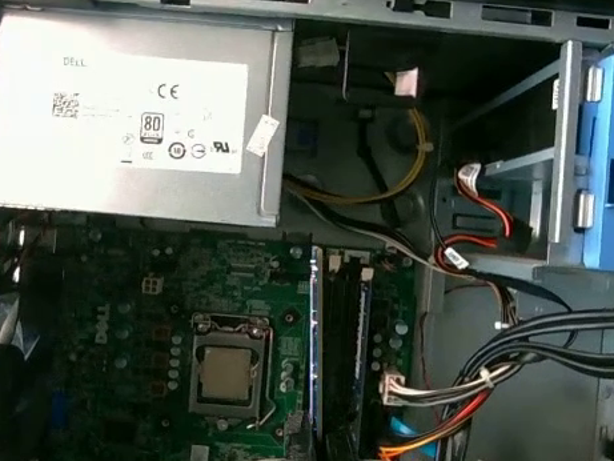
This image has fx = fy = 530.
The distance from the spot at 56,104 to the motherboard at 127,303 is 6.7 inches.
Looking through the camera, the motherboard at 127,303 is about 13.3 inches away.
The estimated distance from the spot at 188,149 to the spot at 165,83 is 1.1 inches.
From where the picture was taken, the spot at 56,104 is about 7.8 inches away.
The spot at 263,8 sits 7.6 inches from the camera.
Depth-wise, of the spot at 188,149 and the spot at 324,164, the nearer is the spot at 188,149.
